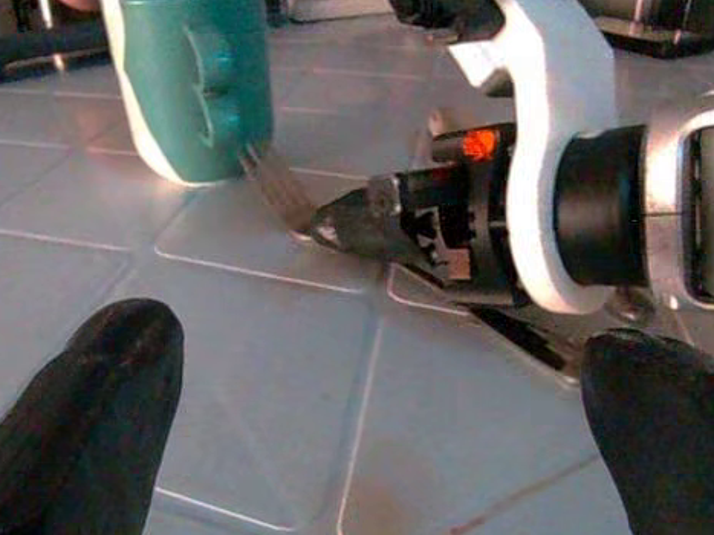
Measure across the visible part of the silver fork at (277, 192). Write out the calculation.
True span ≈ 2.1 cm
Opposite edges: (264, 202), (297, 179)
Apparent span = √((297 - 264)² + (202 - 179)²) = 40 px
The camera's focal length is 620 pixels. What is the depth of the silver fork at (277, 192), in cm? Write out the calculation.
Depth = focal length × true span / apparent span = 620 × 2.1 / 40 = 32.5 cm
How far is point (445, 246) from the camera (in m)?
0.208
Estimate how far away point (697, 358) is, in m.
0.081
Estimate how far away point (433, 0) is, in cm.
17.4
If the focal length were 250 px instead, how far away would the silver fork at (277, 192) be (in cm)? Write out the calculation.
Depth = focal length × true span / apparent span = 250 × 2.1 / 40 = 13.1 cm
